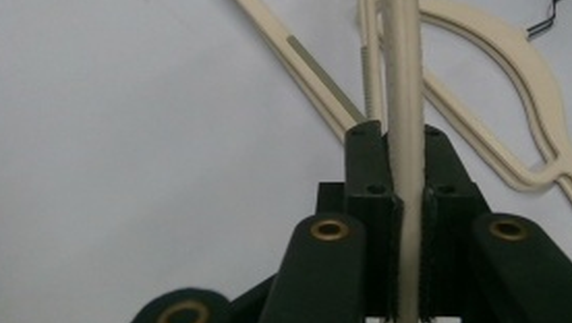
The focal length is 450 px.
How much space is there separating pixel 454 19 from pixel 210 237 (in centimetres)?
19.1

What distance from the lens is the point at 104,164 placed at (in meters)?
0.244

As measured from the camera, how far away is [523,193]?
0.212 metres

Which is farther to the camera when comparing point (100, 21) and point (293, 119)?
point (100, 21)

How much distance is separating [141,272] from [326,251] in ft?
0.548

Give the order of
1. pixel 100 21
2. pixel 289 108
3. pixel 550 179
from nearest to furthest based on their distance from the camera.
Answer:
1. pixel 550 179
2. pixel 289 108
3. pixel 100 21

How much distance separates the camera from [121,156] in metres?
0.246

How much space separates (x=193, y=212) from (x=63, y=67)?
130 mm

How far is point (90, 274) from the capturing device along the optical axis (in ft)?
0.710

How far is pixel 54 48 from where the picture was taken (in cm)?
28.9

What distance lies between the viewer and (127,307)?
207 millimetres

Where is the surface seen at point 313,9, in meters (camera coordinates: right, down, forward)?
(0.018, -0.099, 0.287)

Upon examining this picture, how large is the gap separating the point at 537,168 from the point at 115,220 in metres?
0.211

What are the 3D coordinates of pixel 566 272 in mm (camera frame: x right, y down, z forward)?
(38, 15, 57)

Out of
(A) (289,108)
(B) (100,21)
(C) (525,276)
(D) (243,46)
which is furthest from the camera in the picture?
(B) (100,21)

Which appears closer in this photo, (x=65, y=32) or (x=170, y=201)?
(x=170, y=201)

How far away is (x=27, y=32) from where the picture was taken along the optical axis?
0.298 m

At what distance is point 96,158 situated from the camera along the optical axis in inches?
9.71

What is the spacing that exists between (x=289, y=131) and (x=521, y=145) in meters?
0.124

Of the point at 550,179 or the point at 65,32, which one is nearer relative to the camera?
the point at 550,179

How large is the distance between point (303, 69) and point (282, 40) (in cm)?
2.6

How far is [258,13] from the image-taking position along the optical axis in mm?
283

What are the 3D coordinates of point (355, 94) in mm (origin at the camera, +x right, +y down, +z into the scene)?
(40, -38, 251)
